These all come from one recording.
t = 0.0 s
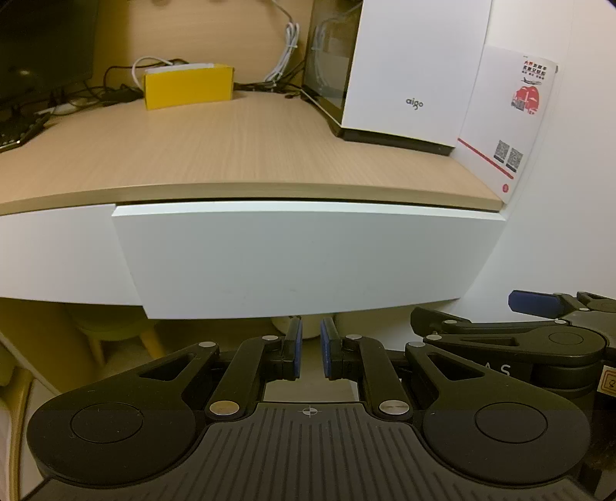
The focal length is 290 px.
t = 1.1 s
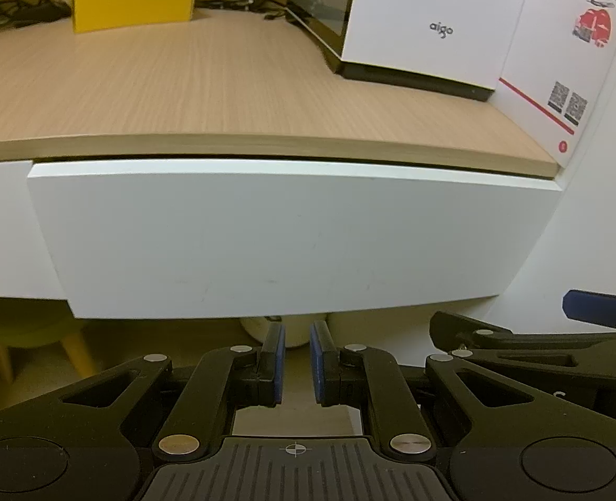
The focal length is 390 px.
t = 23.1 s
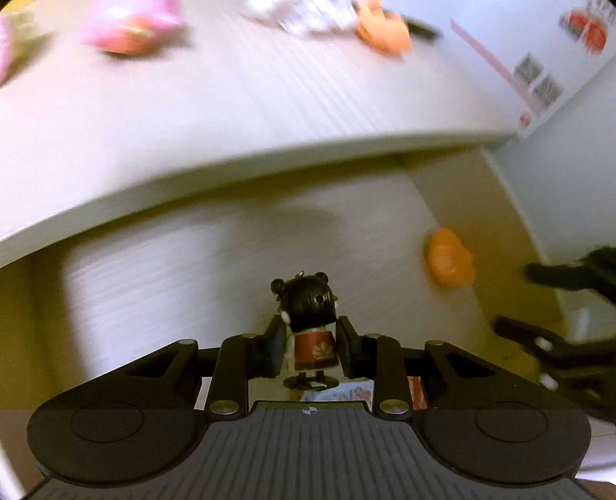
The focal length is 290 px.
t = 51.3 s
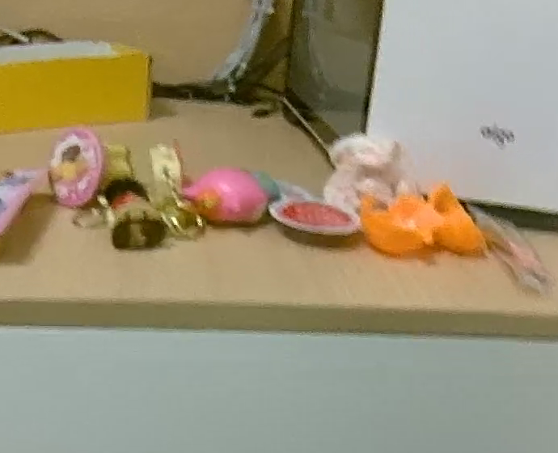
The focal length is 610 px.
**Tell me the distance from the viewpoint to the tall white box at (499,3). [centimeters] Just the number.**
40.1

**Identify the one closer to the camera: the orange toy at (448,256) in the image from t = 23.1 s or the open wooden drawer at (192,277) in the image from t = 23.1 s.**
open wooden drawer

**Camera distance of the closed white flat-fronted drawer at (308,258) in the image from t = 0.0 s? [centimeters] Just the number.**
33.1

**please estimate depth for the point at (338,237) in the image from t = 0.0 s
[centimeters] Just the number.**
31.7

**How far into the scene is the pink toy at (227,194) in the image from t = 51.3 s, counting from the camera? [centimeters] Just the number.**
38.8

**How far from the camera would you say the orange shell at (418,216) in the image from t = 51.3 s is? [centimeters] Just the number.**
39.8

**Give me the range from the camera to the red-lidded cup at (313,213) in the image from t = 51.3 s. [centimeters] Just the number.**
40.0

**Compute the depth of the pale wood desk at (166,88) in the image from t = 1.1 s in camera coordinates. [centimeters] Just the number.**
30.0

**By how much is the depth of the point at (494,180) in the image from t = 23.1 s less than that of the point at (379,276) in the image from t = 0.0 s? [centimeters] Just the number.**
16.8

